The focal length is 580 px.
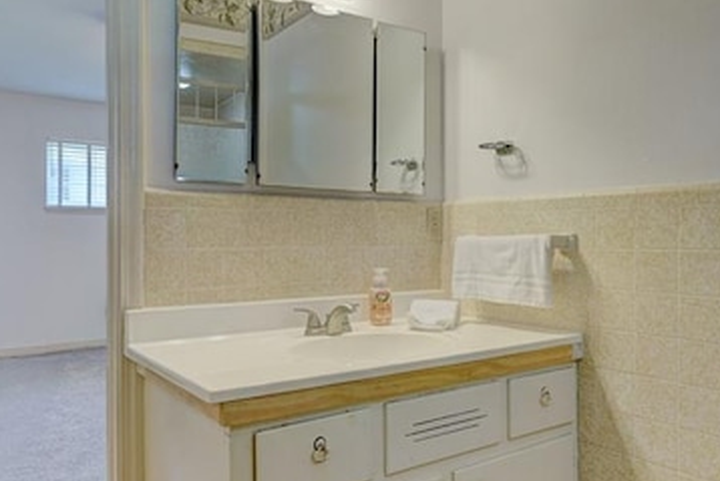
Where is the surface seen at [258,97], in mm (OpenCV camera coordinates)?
(-296, -412, 1688)

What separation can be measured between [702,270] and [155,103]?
1.43m

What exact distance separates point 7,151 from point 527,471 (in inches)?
210

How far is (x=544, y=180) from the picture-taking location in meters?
1.77

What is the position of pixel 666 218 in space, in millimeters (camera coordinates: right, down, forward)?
(766, -54, 1481)

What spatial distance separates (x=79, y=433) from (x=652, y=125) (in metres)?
3.09

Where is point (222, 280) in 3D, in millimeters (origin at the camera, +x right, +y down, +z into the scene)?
(-388, 113, 1620)

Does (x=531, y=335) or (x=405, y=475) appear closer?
(x=405, y=475)

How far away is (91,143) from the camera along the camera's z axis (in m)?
5.63

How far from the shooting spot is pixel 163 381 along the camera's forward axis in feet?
4.27

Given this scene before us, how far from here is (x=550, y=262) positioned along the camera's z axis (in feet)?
5.41

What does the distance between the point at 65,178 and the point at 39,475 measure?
143 inches

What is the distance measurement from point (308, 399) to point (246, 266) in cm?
64

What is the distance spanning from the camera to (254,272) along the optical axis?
5.50ft

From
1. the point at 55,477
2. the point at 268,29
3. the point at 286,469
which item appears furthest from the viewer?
the point at 55,477

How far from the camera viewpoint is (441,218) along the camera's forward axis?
2.08m

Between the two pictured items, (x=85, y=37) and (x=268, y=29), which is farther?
(x=85, y=37)

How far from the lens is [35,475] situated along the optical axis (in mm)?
2549

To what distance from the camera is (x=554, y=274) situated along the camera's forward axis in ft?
5.67

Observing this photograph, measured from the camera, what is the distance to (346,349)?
62.7 inches

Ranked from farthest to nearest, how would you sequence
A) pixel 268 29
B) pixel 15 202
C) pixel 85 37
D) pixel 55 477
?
pixel 15 202 → pixel 85 37 → pixel 55 477 → pixel 268 29

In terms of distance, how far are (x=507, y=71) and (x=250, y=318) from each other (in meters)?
1.11

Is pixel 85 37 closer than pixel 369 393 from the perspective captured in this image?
No
